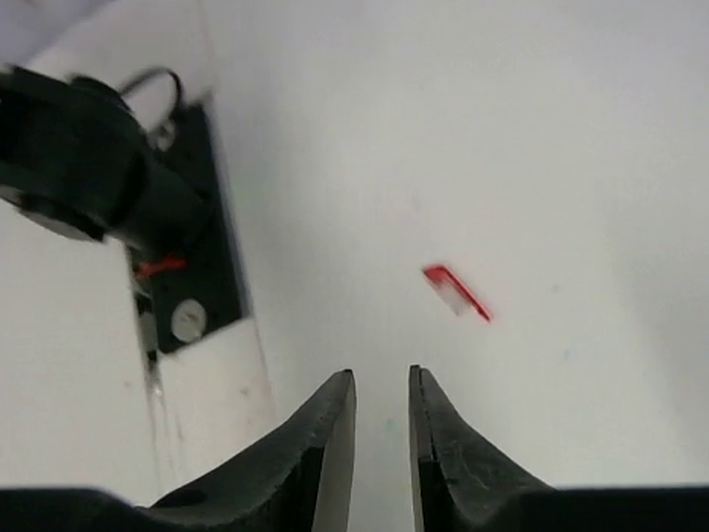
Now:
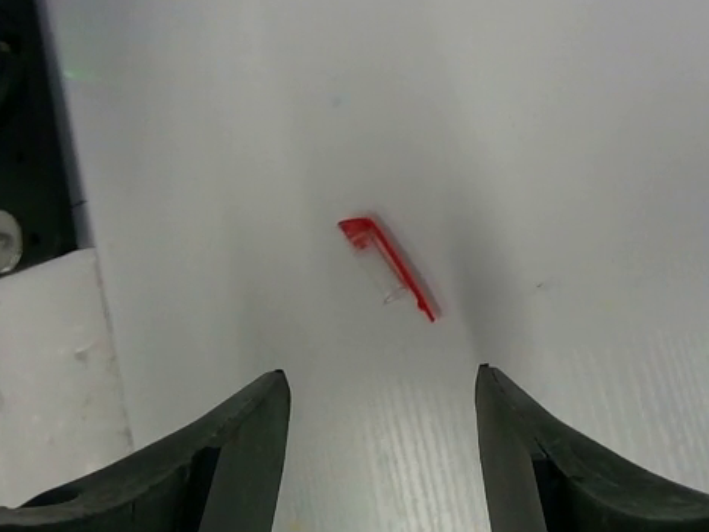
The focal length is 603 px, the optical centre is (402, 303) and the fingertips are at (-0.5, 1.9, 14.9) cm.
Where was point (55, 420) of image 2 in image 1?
[223, 440]
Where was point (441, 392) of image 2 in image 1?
[498, 369]
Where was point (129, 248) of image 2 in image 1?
[279, 312]
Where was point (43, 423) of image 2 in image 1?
[213, 444]
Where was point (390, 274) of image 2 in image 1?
[459, 297]
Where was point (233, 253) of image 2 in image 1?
[351, 302]
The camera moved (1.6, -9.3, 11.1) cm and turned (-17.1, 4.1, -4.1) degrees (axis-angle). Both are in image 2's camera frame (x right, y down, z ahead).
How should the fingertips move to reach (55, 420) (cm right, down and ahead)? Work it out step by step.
In image 1: (223, 440)
Lens distortion: small
With the camera's turn undone = (223, 440) rotated by (17.1, -4.1, 4.1) degrees = (176, 244)
Disparity in y = 244 - 420 = -176 px
Pixels from centre = 244 - 303 = -59 px
Depth = (focal length × move down - pixels from centre × move ahead) / disparity = (603 × (-9.3) - (-59) × 11.1) / (-176) = (-5607.9 - (-654.9)) / (-176) = -4953 / (-176) = 28.1 cm
Right of the camera ≈ -16.3 cm
Down from the camera ≈ 5.5 cm
From the fingertips = (right, down, depth) - fingertips = (-16.3, 5.5, 28.1) - (-0.5, 1.9, 14.9) = (-15.8, 3.6, 13.2) cm
Between the fingers? no
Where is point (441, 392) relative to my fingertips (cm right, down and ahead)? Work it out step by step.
In image 1: (498, 369)
Lens distortion: small
With the camera's turn undone = (498, 369) rotated by (17.1, -4.1, 4.1) degrees = (456, 193)
Disparity in y = 193 - 392 = -199 px
Pixels from centre = 193 - 303 = -110 px
Depth = (focal length × move down - pixels from centre × move ahead) / disparity = (603 × (-9.3) - (-110) × 11.1) / (-199) = (-5607.9 - (-1221)) / (-199) = -4386.9 / (-199) = 22.0 cm
Right of the camera = (x - centre x) × depth / focal length = (441 - 402) × 22.0 / 603 = 1.4 cm
Down from the camera = (y - centre y) × depth / focal length = (392 - 303) × 22.0 / 603 = 3.2 cm
From the fingertips = (right, down, depth) - fingertips = (1.4, 3.2, 22.0) - (-0.5, 1.9, 14.9) = (1.9, 1.3, 7.1) cm
Between the fingers? no
